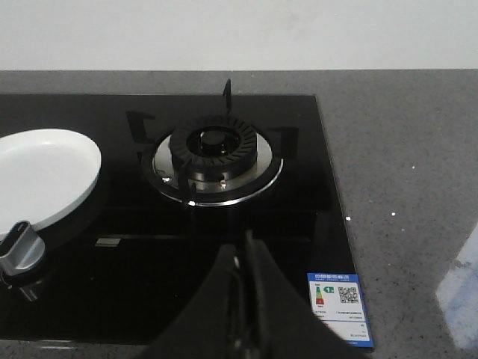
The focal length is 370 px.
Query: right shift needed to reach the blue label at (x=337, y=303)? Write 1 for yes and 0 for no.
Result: 1
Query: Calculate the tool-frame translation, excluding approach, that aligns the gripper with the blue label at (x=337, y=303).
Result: right: 8.4 cm, down: 14.9 cm
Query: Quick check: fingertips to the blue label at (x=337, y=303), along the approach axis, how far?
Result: 16.4 cm
